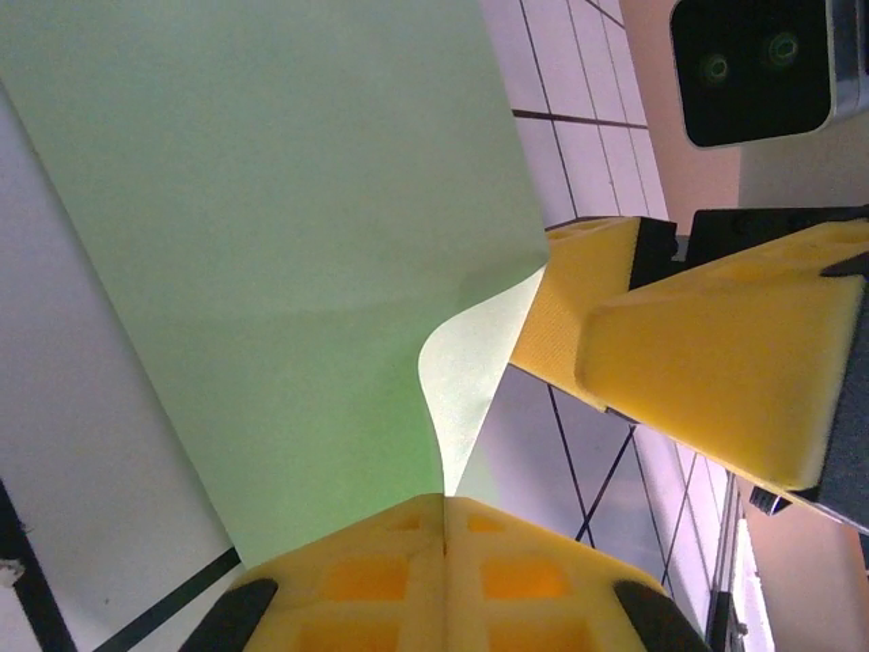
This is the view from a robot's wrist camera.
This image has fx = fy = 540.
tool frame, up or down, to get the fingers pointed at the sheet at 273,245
It's up in the gripper's frame.

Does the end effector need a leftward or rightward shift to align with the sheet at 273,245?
The sheet at 273,245? left.

